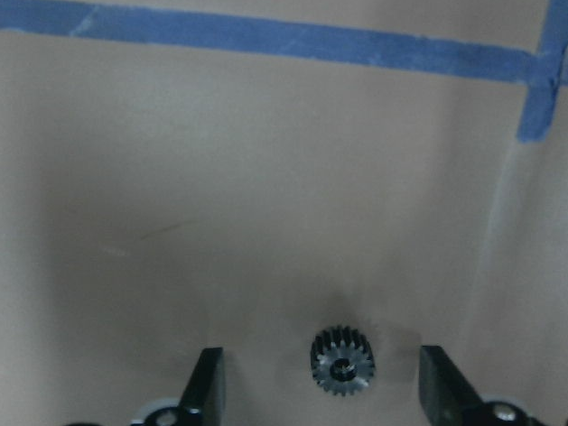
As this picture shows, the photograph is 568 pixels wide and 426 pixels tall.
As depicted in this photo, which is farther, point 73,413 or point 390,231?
point 73,413

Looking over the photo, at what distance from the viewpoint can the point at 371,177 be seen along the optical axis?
0.14 metres

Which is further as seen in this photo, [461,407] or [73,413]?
[73,413]

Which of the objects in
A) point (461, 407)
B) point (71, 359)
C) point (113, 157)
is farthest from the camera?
point (71, 359)

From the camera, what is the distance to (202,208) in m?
0.14

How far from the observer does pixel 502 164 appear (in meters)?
0.13

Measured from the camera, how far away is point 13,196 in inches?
5.54

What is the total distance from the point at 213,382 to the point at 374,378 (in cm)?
6.2

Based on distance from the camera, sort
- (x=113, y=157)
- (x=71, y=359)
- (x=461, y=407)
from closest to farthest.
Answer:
(x=461, y=407), (x=113, y=157), (x=71, y=359)

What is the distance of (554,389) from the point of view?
154 mm

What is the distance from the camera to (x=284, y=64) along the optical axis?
0.13 metres

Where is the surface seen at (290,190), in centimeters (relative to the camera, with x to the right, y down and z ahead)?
(0.2, -0.7, 13.7)

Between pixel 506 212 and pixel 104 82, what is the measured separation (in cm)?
13.5

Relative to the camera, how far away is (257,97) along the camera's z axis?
130mm

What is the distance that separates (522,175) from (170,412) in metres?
0.13

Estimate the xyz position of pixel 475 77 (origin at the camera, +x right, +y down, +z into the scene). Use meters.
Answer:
(0.058, -0.041, 0.126)

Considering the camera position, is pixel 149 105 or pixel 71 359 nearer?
pixel 149 105

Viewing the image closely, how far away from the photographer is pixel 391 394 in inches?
6.16

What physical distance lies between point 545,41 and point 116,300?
0.533 feet

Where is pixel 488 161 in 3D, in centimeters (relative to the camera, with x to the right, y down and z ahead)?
(6.5, -1.7, 13.3)

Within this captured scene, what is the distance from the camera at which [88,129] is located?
0.440ft

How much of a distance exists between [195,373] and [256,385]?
34 millimetres

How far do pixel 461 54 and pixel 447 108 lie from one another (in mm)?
16
